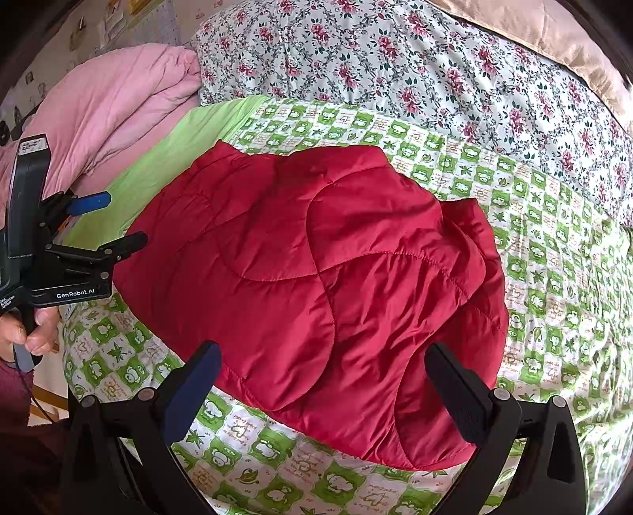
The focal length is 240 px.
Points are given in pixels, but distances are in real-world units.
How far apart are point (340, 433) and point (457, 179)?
445 mm

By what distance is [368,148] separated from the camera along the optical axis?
255 millimetres

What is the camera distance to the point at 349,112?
0.455 meters

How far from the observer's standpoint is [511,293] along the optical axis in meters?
0.256

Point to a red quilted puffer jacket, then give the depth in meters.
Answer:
[316,285], 0.194 meters

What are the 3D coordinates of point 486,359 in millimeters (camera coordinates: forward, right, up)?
(151, 131, -70)

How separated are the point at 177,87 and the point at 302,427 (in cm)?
88.6

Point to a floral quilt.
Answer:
(395, 67)

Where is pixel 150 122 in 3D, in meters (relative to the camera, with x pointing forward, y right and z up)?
(0.505, -0.527, 0.458)

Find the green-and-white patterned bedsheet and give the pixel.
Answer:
[554,237]

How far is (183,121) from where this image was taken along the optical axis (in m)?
0.590

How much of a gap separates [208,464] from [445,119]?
0.698m

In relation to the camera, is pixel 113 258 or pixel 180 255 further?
pixel 180 255

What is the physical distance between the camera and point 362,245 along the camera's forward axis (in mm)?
203

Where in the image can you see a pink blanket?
[106, 111]

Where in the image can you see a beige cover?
(554, 35)

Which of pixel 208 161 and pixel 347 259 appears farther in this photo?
pixel 208 161

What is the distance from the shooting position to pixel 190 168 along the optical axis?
34.2cm

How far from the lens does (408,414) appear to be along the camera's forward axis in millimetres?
149

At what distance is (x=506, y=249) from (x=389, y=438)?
0.322 m

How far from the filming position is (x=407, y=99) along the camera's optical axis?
39.3 cm

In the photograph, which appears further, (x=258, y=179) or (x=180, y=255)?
(x=258, y=179)
